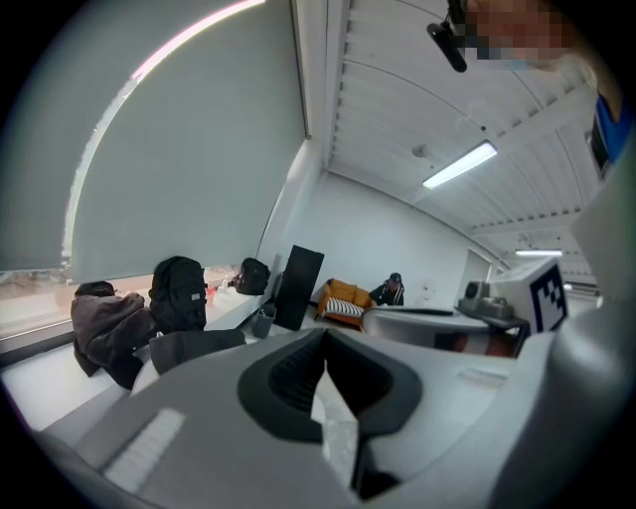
Quick one: how much further out is the spot at pixel x=394, y=245 than the spot at pixel x=300, y=294, in meters? 1.20
From where the camera sits, does the spot at pixel x=343, y=128 lie nearer than the spot at pixel x=453, y=279? (yes/no) Yes.
How far away from the viewer does the spot at pixel x=381, y=147 sit, in meters? 2.03
Camera distance of the spot at pixel x=401, y=182, in meters? 2.72
Give me the range from the camera to the spot at pixel x=224, y=344. Answer in meters. 0.58
How far do you reckon the spot at pixel x=224, y=344 is from the spot at pixel x=343, y=128, in meters? 2.84
Judging from the image, how far is the spot at pixel x=453, y=279 from the spot at pixel x=381, y=147, in meters? 3.52
